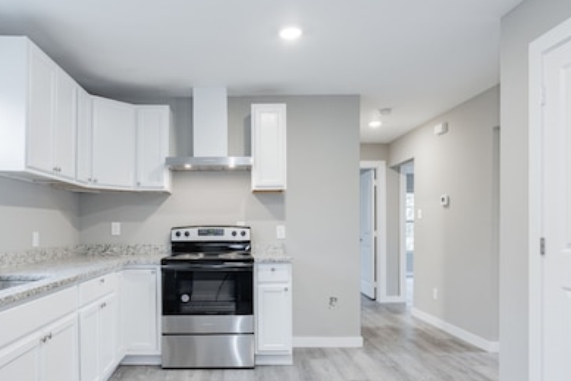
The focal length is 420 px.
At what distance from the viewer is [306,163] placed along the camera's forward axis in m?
4.18

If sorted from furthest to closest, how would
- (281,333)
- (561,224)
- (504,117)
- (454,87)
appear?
(454,87) → (281,333) → (504,117) → (561,224)

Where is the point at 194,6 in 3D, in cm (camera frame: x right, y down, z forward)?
(-55, -107, 257)

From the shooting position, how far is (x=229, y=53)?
10.6 ft

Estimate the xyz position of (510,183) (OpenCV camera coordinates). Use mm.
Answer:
(1317, -20, 2767)

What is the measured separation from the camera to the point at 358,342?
405 centimetres

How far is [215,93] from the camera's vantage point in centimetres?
389

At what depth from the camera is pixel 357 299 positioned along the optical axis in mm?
4069

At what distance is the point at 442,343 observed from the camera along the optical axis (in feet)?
14.1

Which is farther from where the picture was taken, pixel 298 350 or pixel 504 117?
pixel 298 350

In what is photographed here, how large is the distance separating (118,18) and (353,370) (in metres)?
3.06

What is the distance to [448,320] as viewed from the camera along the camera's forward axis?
4.76 m

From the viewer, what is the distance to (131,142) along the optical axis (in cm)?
368

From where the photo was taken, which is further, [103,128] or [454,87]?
[454,87]

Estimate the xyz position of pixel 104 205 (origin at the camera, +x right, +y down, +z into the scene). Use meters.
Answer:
(-1.75, 0.15, 3.90)

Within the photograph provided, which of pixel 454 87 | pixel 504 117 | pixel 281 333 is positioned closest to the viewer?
pixel 504 117

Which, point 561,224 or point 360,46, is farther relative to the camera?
point 360,46

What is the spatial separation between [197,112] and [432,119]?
2.92m

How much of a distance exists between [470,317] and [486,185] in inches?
51.1

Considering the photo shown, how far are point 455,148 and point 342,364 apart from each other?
2.63 m

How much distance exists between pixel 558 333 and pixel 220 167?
2.67m

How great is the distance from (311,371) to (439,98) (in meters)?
2.96

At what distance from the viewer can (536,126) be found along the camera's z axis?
255cm
